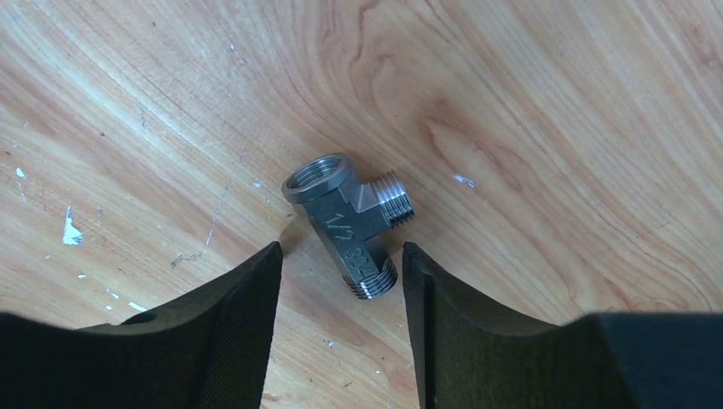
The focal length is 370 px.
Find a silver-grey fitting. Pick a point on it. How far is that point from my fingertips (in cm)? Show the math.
Where the fingertips would meet: at (343, 250), depth ≈ 14.9 cm
Silver-grey fitting: at (352, 209), depth ≈ 12.2 cm
Forward = object depth − fingertip depth = 12.2 − 14.9 = -2.7 cm
Right of the fingertips ≈ 0.4 cm
Down from the fingertips ≈ -1.7 cm
Straight-line distance = √(forward² + right² + down²) = √((-2.7)² + 0.4² + (-1.7)²) = 3.2 cm
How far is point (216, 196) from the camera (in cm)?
14.3
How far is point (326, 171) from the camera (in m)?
0.129
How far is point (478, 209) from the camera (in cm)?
14.8
